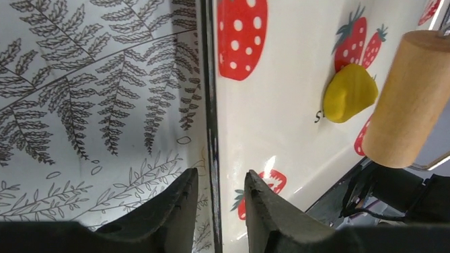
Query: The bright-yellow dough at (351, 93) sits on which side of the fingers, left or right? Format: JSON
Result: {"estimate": "right"}
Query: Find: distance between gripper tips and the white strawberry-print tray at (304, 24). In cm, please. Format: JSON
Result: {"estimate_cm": 10.4}
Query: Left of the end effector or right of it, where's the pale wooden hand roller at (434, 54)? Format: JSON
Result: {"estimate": "right"}
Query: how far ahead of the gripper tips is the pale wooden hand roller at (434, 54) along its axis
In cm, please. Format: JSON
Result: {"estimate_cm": 6.5}
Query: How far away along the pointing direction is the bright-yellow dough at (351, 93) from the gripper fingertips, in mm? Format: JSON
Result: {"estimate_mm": 93}
